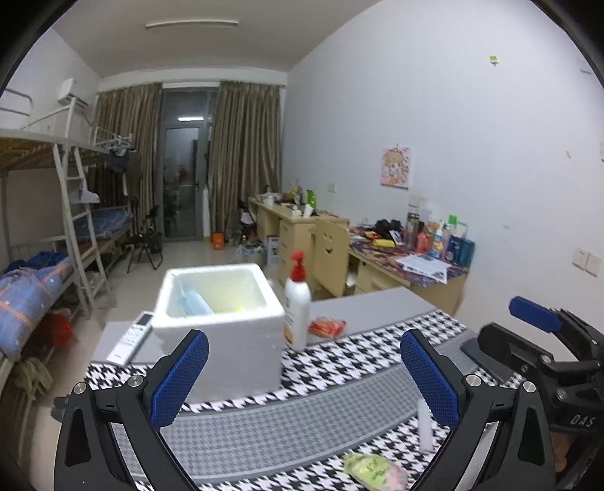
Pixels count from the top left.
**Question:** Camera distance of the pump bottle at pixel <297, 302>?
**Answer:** About 41.5 cm.

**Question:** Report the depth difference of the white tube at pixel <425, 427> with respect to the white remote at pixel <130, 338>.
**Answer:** About -11.6 cm.

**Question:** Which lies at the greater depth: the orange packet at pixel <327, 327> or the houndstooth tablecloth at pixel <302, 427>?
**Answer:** The orange packet.

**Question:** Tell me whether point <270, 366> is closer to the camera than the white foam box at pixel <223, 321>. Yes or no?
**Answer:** No.

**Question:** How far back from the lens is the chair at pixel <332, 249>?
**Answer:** About 133.5 cm.

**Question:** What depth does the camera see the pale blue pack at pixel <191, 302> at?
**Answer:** About 36.5 cm.

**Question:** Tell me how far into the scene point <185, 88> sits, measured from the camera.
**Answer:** About 263.9 cm.

